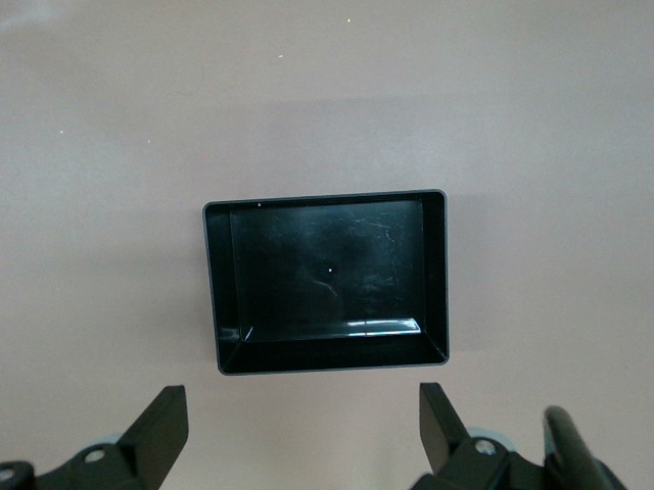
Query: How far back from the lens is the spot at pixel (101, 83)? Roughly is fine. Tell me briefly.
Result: I'd estimate 60 centimeters.
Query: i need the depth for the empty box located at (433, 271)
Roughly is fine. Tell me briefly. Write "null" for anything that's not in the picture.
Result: Roughly 58 centimeters from the viewpoint.
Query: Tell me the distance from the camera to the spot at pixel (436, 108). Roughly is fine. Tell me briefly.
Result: It's roughly 59 centimeters from the lens.
